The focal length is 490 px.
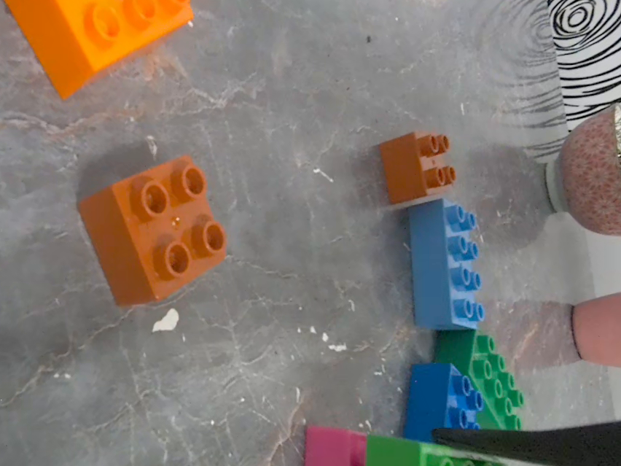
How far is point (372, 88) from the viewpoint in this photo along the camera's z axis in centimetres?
29.8

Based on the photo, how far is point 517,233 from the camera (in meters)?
0.473

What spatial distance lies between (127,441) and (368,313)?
14.7 cm

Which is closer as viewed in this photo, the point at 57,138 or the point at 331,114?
the point at 57,138

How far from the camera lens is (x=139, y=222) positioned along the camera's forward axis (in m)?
0.123

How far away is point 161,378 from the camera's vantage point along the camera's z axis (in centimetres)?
14.3

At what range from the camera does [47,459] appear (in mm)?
107

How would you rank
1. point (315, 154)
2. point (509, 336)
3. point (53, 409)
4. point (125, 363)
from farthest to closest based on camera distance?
point (509, 336), point (315, 154), point (125, 363), point (53, 409)

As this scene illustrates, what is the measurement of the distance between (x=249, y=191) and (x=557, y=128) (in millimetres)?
556

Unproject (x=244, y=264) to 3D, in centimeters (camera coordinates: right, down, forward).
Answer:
(-2.5, 1.1, 18.5)

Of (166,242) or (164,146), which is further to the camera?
(164,146)

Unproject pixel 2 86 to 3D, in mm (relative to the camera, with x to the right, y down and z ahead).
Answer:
(-80, -37, 115)

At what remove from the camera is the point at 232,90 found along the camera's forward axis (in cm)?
19.6

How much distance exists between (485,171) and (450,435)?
278 mm

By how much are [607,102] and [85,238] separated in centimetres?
73.6

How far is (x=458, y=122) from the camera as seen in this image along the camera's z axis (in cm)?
40.1

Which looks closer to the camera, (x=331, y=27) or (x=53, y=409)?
(x=53, y=409)

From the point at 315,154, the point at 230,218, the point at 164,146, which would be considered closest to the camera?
the point at 164,146

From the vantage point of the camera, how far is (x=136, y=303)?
5.09 inches

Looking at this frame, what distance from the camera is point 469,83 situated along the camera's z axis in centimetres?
43.8

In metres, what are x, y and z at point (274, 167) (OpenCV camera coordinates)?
(-0.017, -0.025, 0.210)

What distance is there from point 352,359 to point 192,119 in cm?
12.5

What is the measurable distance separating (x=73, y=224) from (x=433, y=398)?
0.201 metres
